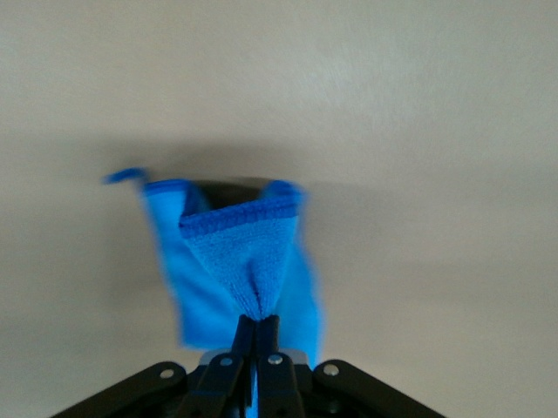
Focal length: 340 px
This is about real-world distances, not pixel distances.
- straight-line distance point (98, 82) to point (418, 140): 8.7 inches
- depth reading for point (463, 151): 9.4 inches
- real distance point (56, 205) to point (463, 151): 11.7 inches
